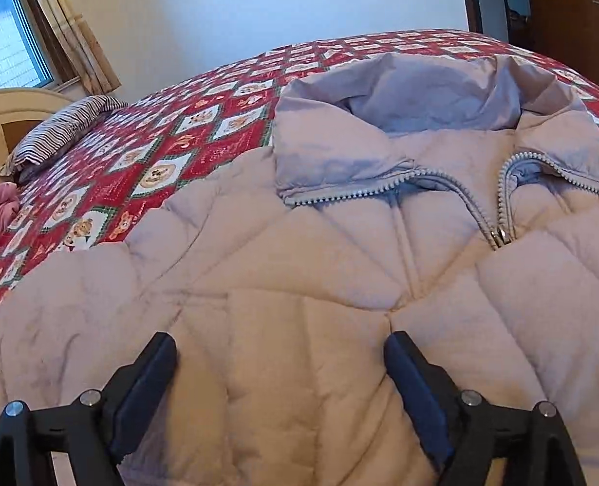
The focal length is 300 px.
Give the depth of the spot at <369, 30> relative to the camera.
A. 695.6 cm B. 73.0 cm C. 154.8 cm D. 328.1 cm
C.
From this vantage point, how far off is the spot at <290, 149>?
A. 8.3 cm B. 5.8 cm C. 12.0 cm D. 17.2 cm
D.
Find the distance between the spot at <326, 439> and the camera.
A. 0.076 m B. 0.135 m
A.
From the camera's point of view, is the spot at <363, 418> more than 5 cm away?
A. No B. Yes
B.
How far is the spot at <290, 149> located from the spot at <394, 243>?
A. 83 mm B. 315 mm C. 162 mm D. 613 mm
A.
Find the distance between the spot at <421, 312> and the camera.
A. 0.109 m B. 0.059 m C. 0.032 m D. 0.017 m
A.
